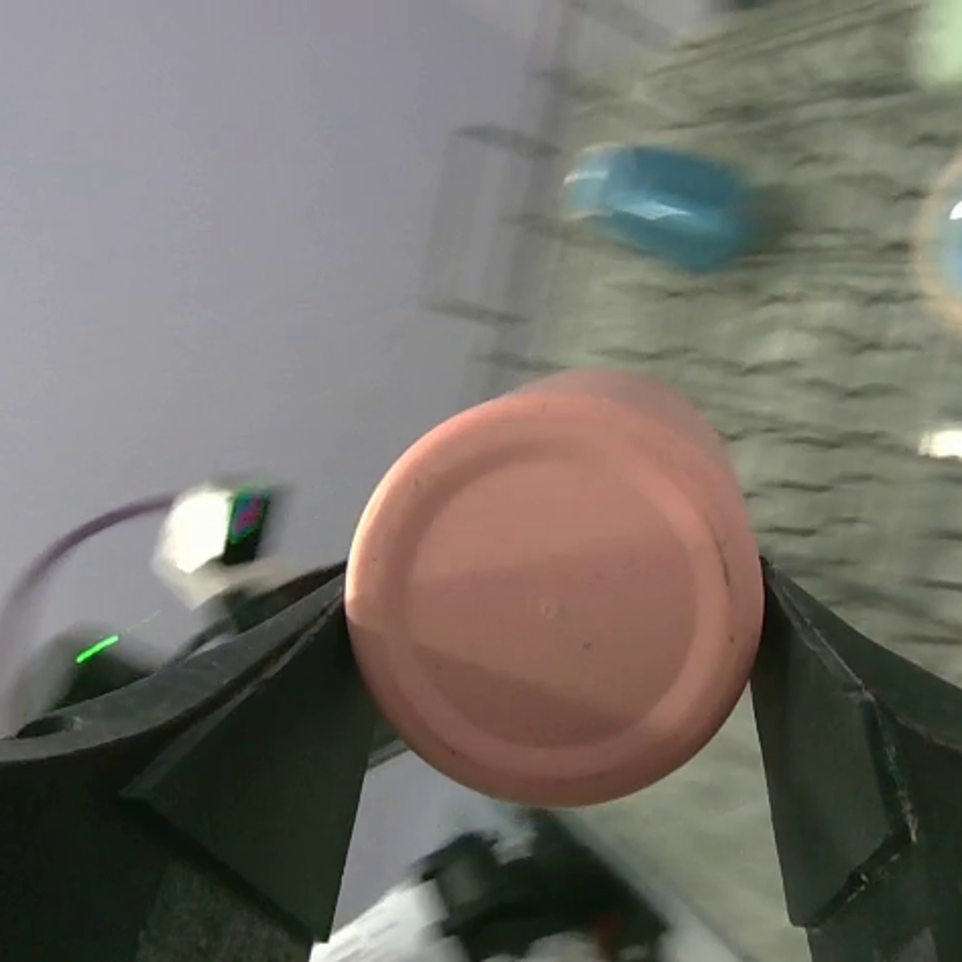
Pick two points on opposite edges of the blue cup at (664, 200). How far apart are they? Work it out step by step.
Physical size ≈ 7.1 cm
Edges: (643, 253), (684, 153)
Apparent size = √((684 − 643)² + (253 − 153)²) = 108 px
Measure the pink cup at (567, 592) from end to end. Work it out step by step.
Physical size ≈ 6.0 cm
Edges: (361, 669), (750, 525)
Apparent size = √((750 − 361)² + (669 − 525)²) = 415 px
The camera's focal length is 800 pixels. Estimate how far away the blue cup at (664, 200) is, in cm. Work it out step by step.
Distance = focal length × physical size / apparent size = 800 × 7.1 / 108 = 52.6 cm
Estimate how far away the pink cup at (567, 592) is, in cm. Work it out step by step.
Distance = focal length × physical size / apparent size = 800 × 6.0 / 415 = 11.6 cm
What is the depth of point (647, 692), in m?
0.11
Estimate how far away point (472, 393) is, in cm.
86.5
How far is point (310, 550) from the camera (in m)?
0.80
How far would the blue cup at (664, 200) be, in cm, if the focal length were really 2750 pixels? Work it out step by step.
Distance = focal length × physical size / apparent size = 2750 × 7.1 / 108 = 180.8 cm
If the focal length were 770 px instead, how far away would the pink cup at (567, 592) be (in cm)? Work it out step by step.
Distance = focal length × physical size / apparent size = 770 × 6.0 / 415 = 11.1 cm
